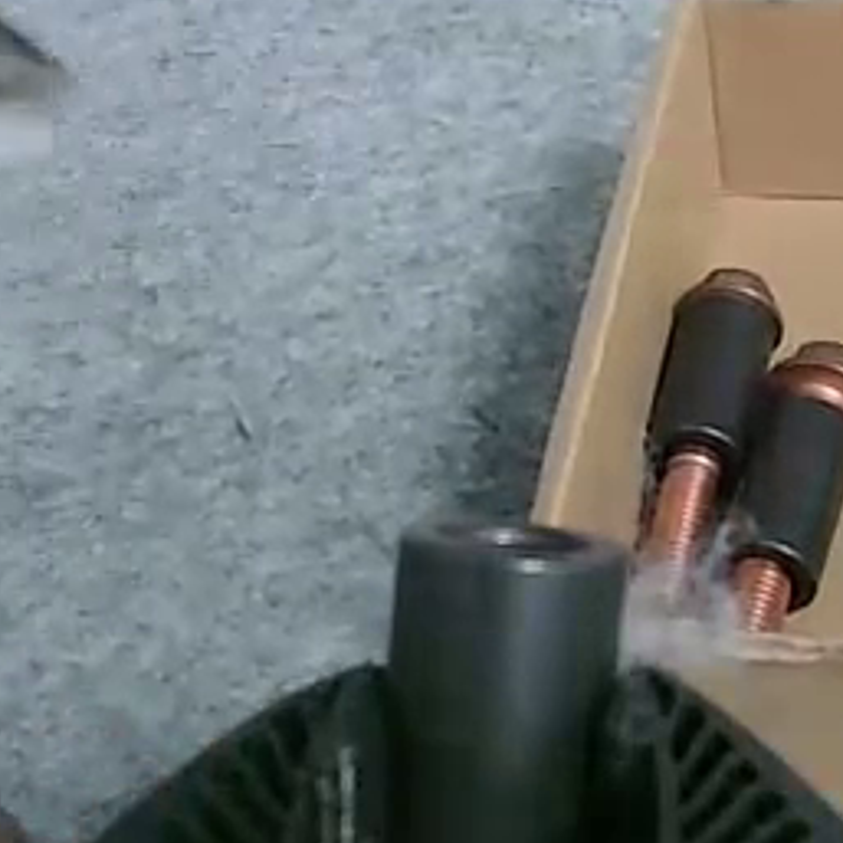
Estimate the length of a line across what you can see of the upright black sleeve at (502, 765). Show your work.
Actual span ≈ 1.7 cm
Opposite edges: (383, 751), (594, 776)
Apparent span = √((594 − 383)² + (776 − 751)²) = 212 px
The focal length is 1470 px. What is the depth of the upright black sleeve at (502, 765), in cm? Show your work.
Depth = focal length × actual span ÷ apparent span = 1470 × 1.7 ÷ 212 = 11.8 cm
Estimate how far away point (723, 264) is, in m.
0.306
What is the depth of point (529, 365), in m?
0.293
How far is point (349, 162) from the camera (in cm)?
35.0
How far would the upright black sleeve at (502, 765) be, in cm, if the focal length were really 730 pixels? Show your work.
Depth = focal length × actual span ÷ apparent span = 730 × 1.7 ÷ 212 = 5.9 cm
